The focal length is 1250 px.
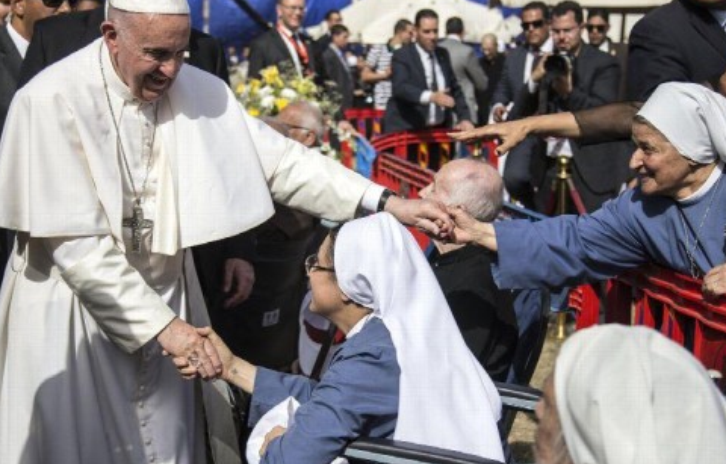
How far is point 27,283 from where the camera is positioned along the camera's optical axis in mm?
4048

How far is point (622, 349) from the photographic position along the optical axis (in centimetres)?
214

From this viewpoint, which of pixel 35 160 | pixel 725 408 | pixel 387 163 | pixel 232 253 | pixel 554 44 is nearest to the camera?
pixel 725 408

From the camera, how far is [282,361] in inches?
222

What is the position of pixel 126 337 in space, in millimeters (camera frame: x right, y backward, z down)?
(-737, -3901, 330)

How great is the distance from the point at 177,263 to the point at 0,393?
2.36 ft

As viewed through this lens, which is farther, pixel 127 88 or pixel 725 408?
pixel 127 88

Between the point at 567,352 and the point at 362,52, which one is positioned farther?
the point at 362,52

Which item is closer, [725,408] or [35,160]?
[725,408]

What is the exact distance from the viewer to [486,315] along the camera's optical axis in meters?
4.29

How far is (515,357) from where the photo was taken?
441 cm

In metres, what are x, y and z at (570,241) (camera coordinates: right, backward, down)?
(0.71, -4.29, 0.03)

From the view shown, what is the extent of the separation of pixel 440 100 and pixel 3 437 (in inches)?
374

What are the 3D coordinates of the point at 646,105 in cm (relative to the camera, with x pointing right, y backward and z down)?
(92, -404, -41)

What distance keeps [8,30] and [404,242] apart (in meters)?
3.16

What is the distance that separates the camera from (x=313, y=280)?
3.67 metres

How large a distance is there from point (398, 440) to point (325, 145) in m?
3.76

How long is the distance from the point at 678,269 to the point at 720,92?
0.85 m

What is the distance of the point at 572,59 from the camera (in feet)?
31.2

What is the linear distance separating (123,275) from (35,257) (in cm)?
37

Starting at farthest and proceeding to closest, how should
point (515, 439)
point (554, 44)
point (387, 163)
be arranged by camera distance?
point (554, 44) > point (387, 163) > point (515, 439)

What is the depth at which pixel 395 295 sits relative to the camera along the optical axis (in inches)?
135

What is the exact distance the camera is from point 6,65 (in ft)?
18.6
